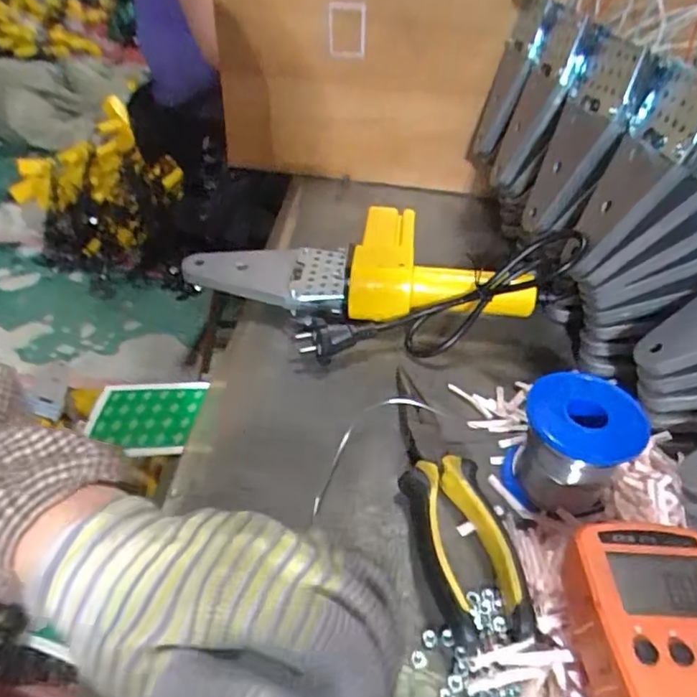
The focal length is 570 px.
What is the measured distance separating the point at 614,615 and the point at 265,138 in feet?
1.928

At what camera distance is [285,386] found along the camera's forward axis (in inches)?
15.41

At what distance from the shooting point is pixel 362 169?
678 mm

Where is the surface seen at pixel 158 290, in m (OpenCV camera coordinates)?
(-0.643, -0.196, 1.936)

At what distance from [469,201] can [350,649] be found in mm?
511

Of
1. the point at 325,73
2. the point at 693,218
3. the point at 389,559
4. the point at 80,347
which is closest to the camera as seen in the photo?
the point at 389,559

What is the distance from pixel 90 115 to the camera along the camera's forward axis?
253.4 centimetres

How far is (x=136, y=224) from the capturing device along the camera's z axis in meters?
2.030

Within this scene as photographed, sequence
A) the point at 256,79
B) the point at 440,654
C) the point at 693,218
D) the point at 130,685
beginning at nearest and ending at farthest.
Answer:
1. the point at 130,685
2. the point at 440,654
3. the point at 693,218
4. the point at 256,79

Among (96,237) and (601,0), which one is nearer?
(601,0)

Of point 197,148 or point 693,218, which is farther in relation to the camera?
point 197,148

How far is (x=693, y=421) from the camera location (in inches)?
13.83

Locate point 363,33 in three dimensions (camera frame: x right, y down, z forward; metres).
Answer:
(0.014, -0.284, 0.517)

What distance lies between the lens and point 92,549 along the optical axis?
0.217 meters

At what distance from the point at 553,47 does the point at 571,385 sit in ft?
0.839

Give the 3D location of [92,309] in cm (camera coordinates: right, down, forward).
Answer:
(-85.1, -13.1, 190.8)

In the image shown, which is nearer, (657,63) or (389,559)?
(389,559)

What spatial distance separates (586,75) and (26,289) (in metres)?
1.995

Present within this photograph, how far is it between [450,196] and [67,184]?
6.650 feet

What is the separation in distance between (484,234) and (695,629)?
418 mm

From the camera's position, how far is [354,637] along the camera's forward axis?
19.8cm

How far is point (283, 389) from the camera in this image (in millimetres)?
389

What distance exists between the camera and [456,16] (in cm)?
44.1
